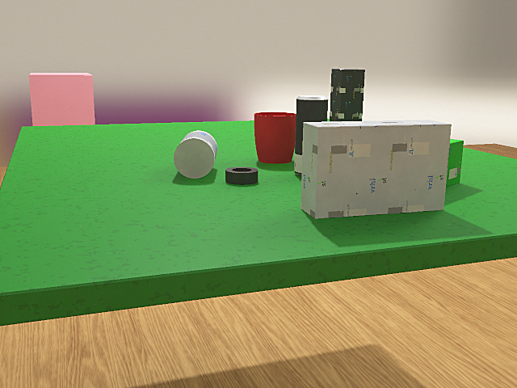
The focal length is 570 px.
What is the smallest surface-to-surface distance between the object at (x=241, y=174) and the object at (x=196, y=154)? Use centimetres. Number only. 2.4
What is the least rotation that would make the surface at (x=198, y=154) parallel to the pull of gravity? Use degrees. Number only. 0
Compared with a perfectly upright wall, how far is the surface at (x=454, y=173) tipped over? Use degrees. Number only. 0
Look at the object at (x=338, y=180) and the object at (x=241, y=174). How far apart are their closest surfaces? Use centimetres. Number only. 16.1
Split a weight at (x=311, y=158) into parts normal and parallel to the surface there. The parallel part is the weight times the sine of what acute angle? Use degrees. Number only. 90
